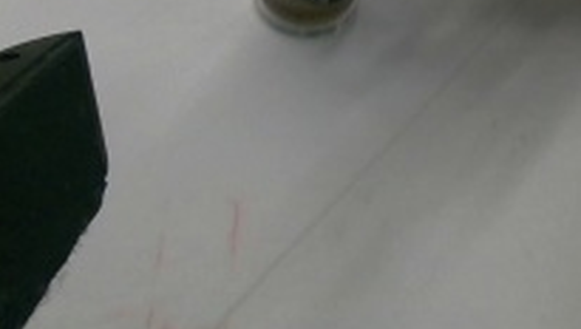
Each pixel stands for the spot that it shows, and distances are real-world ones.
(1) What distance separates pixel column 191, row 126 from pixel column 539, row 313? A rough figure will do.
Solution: 13 cm.
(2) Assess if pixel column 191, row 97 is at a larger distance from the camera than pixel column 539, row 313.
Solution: Yes.
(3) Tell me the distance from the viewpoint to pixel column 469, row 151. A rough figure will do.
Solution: 22 cm.
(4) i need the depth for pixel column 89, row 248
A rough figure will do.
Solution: 20 cm.
